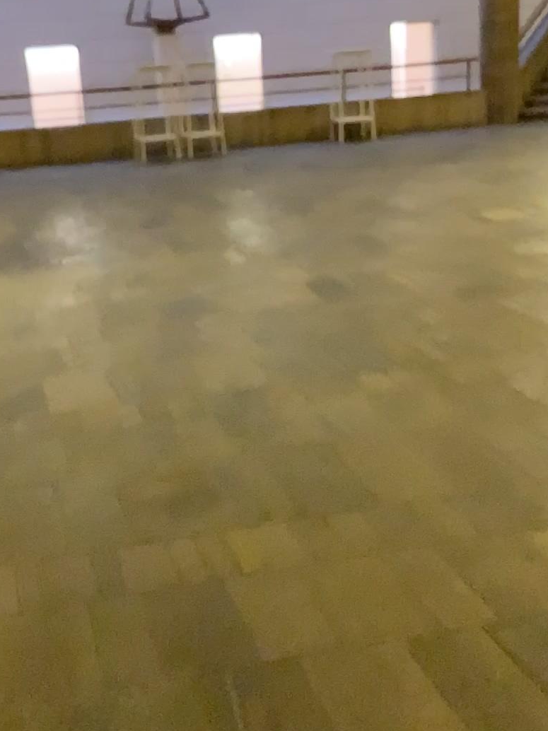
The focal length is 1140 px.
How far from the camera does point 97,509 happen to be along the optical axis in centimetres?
358

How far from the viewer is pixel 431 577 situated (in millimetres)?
3038

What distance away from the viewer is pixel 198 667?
2647 mm

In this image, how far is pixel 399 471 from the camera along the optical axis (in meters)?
3.78

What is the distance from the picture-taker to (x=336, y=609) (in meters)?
2.89

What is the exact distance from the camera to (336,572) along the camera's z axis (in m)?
3.08
